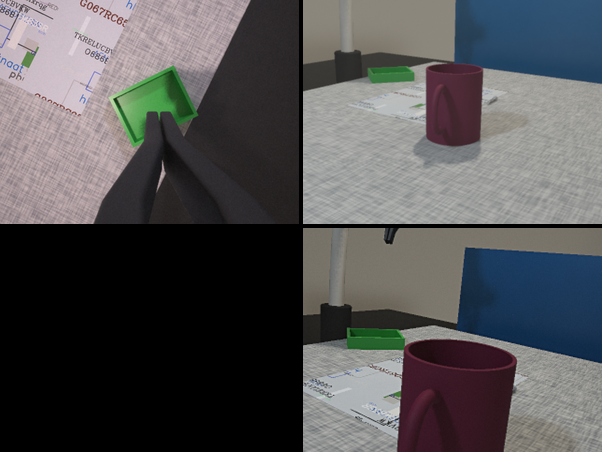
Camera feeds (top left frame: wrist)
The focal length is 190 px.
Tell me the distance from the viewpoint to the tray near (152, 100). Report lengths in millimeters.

294 millimeters

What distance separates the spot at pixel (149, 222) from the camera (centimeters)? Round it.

118 centimeters

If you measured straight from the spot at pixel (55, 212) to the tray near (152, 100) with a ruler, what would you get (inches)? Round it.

9 inches

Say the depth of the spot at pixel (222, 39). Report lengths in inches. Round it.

12 inches

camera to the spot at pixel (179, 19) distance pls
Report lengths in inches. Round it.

11 inches

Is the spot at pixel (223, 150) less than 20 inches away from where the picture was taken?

nope

